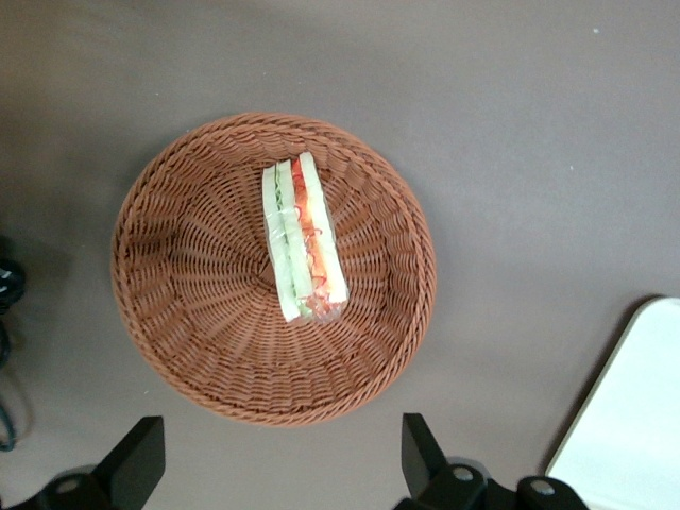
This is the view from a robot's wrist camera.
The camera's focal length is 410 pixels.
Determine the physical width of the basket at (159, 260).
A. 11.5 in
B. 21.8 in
A. 11.5 in
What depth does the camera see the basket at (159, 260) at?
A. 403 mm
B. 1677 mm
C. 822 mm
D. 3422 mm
A. 403 mm
